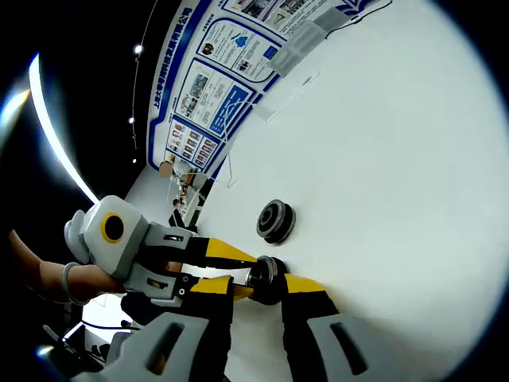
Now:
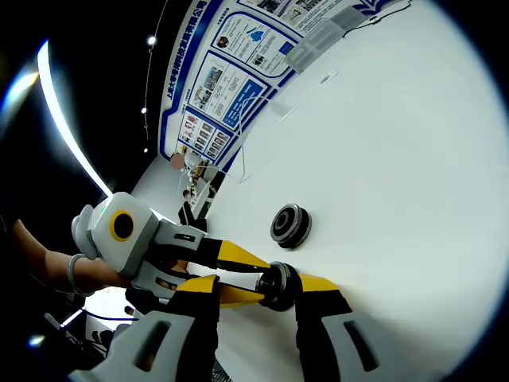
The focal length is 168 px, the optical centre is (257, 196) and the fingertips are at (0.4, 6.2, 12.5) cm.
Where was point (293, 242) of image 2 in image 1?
[279, 236]
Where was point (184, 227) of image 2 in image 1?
[173, 228]
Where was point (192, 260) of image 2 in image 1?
[183, 260]
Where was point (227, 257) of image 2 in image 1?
[215, 253]
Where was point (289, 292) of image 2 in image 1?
[276, 286]
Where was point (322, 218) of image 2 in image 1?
[305, 212]
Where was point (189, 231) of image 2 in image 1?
[178, 231]
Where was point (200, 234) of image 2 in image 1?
[188, 233]
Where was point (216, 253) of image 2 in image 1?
[204, 251]
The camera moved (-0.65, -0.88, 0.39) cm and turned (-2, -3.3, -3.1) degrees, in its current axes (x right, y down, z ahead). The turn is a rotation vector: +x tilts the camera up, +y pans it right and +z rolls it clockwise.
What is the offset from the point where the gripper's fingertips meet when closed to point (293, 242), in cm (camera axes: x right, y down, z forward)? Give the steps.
Match in image 1: (279, 236)
Lens distortion: too large to triangulate
Depth by eye ≈ 14.8 cm
Right of the camera ≈ 3.3 cm
Down from the camera ≈ 4.2 cm
Offset = (right, down, depth) - fingertips = (3.3, 4.2, 14.8) - (0.4, 6.2, 12.5) = (2.9, -2.0, 2.3) cm
Between the fingers? no
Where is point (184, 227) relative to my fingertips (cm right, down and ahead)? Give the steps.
Match in image 1: (173, 228)
Lens distortion: small
Without the rotation = (173, 228) rotated by (2, 3.3, 3.1) degrees = (184, 217)
Parallax in y = 217 - 227 = -10 px
Pixels from centre = 217 - 196 = 21 px
Depth = (focal length · move down - pixels from centre · move ahead) / parallax = (168 · (-0.88) - 21 · 0.39) / (-10) = (-147.84 - 8.19) / (-10) = -156.03 / (-10) = 15.6 cm
Right of the camera ≈ -7.3 cm
Down from the camera ≈ 3.0 cm
Offset = (right, down, depth) - fingertips = (-7.3, 3.0, 15.6) - (0.4, 6.2, 12.5) = (-7.7, -3.2, 3.1) cm
Between the fingers? no
